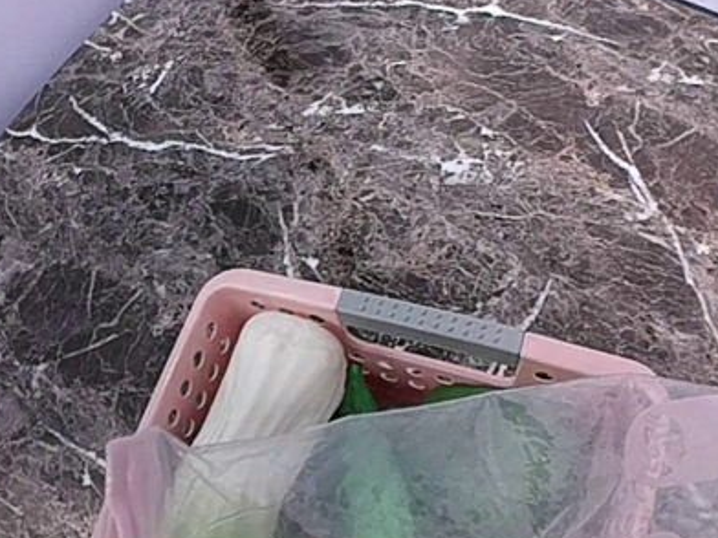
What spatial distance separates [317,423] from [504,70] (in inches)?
11.64

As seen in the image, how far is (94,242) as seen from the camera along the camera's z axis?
1.369 ft

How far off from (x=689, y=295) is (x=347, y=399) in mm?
205

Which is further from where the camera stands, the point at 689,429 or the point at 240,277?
the point at 240,277

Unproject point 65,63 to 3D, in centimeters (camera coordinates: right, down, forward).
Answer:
(-30.1, -22.6, 59.0)

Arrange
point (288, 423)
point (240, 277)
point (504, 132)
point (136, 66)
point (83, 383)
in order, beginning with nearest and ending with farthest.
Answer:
point (288, 423)
point (240, 277)
point (83, 383)
point (504, 132)
point (136, 66)

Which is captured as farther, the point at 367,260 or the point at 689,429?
the point at 367,260

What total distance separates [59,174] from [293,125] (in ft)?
0.643

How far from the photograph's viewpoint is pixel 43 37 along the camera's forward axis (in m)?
0.556

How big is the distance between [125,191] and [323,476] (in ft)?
0.955

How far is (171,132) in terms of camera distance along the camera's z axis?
458 mm

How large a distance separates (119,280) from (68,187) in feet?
0.371

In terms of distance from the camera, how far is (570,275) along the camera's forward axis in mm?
347

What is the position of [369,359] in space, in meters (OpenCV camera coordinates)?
(0.005, 0.043, 0.298)

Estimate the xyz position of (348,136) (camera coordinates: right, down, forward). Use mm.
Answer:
(-6, -90, 423)

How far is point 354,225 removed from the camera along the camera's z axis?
0.386 meters

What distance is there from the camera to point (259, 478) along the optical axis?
0.226 m

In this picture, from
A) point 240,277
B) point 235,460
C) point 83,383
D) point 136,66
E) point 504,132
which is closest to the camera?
point 235,460

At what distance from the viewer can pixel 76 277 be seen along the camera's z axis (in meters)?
0.405

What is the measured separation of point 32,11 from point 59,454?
0.446 meters

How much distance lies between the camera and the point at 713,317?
0.320 m

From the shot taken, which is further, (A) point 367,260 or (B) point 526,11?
(B) point 526,11

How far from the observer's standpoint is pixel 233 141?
44.0 centimetres
